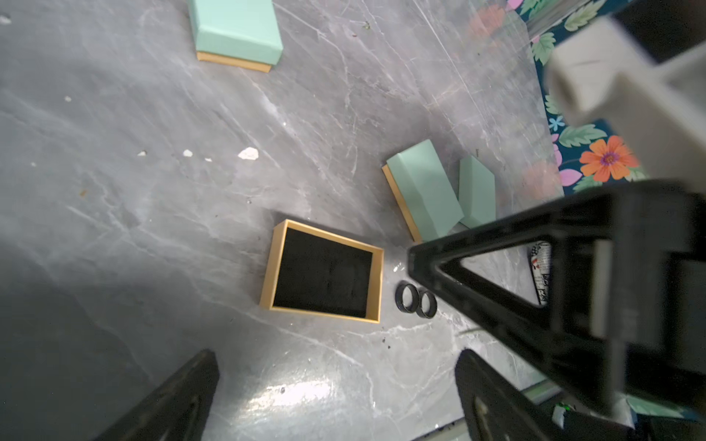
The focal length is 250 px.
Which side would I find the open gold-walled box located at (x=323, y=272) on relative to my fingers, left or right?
Left, judging by the image.

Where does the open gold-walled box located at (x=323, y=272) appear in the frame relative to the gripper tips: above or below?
In the frame, the open gold-walled box located at (x=323, y=272) is above the gripper tips.

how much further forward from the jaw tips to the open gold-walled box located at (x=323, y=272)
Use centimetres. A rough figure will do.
The open gold-walled box located at (x=323, y=272): 7 centimetres.

